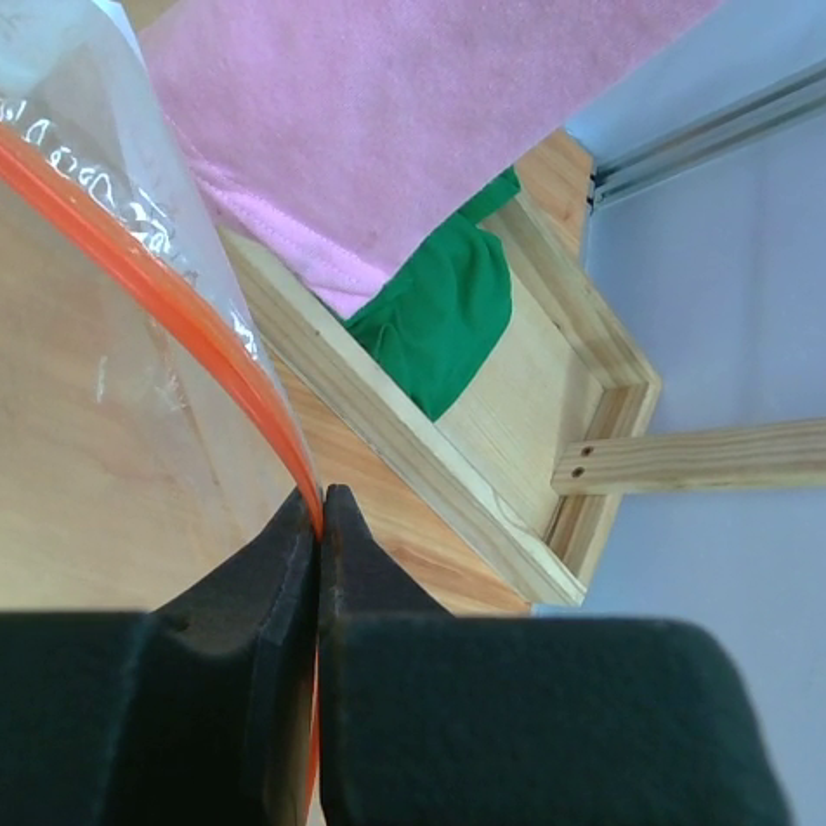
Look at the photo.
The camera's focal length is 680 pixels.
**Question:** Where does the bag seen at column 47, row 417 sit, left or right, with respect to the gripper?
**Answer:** My answer: left.

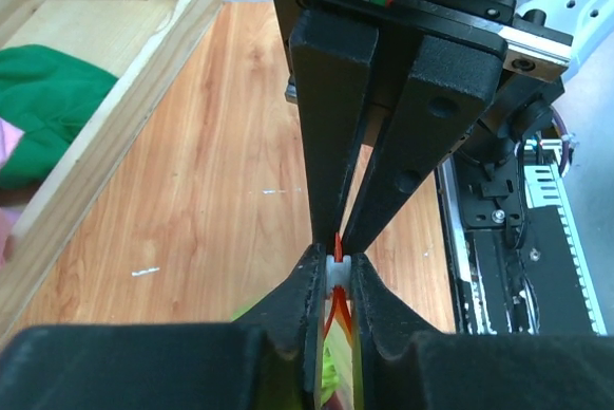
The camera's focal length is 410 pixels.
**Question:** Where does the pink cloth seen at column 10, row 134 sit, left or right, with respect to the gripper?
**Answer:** My answer: left.

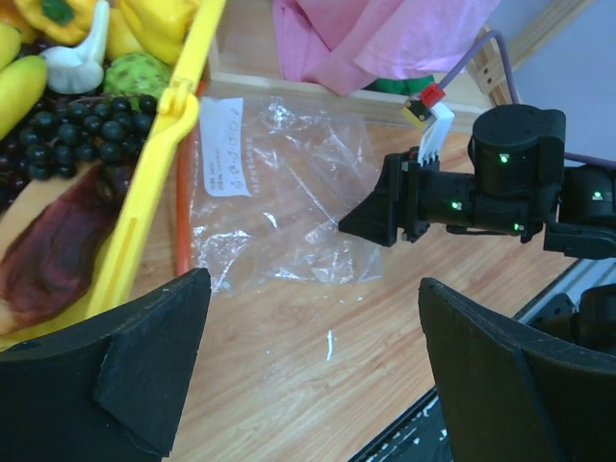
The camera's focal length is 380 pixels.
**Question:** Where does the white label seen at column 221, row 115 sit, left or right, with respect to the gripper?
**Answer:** My answer: left.

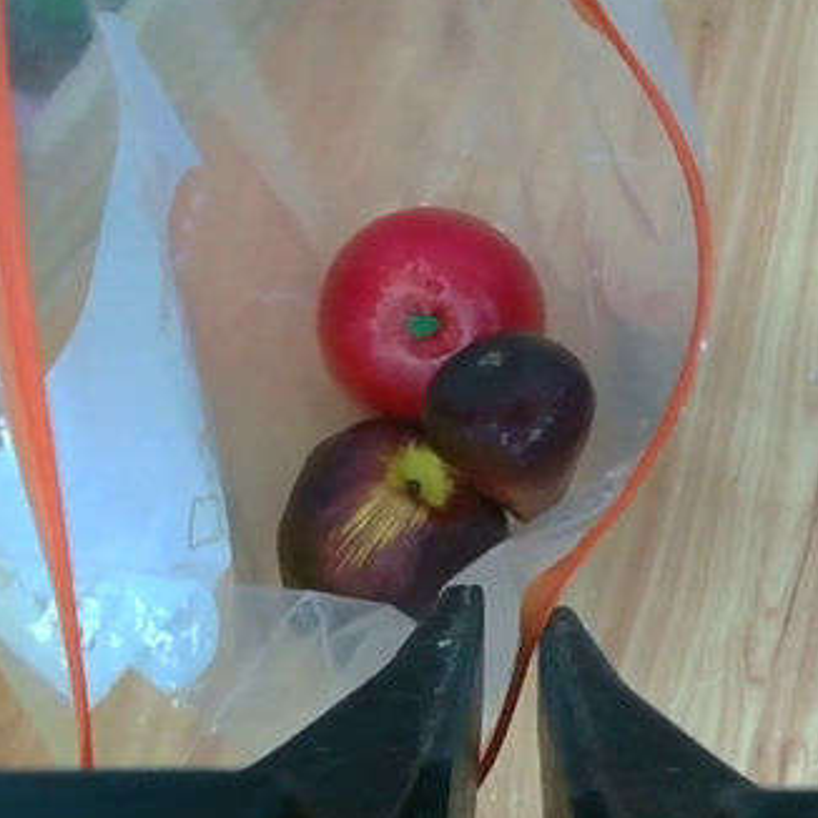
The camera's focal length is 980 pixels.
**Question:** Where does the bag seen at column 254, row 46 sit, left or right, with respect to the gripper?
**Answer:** My answer: left.

